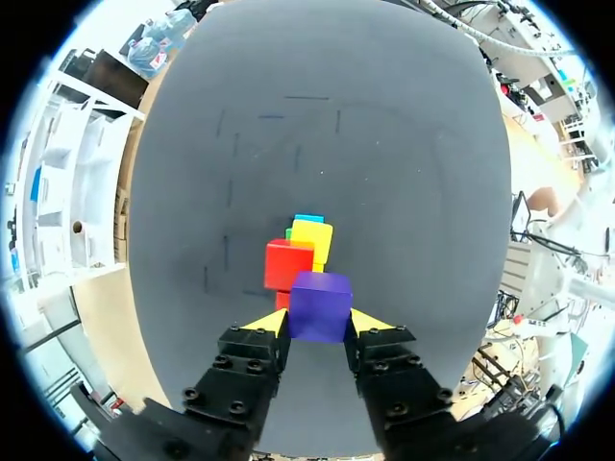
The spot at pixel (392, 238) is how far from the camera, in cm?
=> Looking through the camera, the spot at pixel (392, 238) is about 24.2 cm away.
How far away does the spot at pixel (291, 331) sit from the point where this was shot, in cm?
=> Seen from the camera, the spot at pixel (291, 331) lies at a depth of 9.6 cm.
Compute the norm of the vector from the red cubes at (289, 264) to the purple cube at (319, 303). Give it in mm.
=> Measured point to point, the red cubes at (289, 264) and the purple cube at (319, 303) are 37 mm apart.
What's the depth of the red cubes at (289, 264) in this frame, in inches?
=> The distance between the lens and the red cubes at (289, 264) is 4.9 in.
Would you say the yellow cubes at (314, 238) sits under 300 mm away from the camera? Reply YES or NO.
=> YES
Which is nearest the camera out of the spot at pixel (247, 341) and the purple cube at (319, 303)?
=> Checking the spot at pixel (247, 341) against the purple cube at (319, 303), the one with less depth is the spot at pixel (247, 341).
